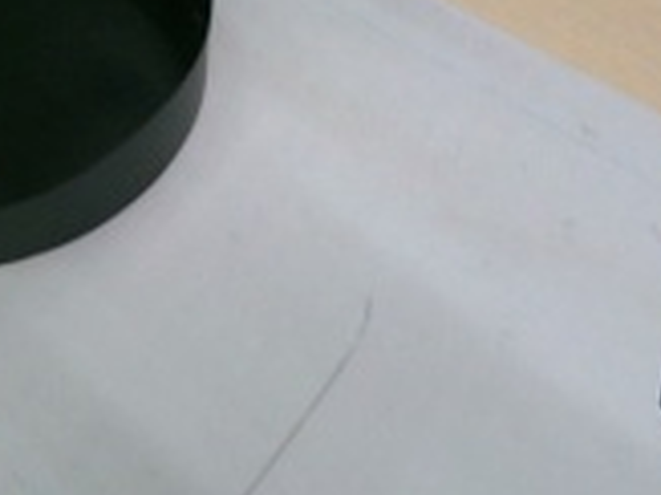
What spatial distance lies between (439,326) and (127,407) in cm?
8.5

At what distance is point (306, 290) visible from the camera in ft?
0.803

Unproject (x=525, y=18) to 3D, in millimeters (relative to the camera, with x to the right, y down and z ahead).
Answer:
(67, -82, 331)

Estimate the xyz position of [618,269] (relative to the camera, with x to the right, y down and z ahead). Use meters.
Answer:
(0.077, 0.006, 0.263)

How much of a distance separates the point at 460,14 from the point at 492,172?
2.47 inches

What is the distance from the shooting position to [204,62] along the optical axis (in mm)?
249

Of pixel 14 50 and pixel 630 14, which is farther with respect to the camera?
pixel 630 14

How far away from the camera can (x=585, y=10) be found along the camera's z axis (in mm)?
336

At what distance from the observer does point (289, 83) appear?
279 millimetres

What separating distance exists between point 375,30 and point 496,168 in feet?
0.203

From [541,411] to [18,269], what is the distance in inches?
5.59

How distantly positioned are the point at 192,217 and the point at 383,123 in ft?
0.220

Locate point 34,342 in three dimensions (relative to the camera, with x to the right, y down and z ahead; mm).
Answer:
(-78, 26, 225)

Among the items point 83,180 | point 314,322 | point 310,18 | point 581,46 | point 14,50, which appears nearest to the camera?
point 83,180

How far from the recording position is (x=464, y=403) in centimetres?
23.6

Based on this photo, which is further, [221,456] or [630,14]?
[630,14]

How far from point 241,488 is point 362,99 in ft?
0.414

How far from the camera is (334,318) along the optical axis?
0.242 metres

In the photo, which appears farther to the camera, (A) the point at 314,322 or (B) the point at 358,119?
(B) the point at 358,119

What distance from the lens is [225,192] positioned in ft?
0.841

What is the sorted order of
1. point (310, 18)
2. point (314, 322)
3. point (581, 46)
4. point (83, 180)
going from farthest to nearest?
point (581, 46)
point (310, 18)
point (314, 322)
point (83, 180)

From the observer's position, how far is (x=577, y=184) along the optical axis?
275 millimetres

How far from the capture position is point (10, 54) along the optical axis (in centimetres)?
26.7
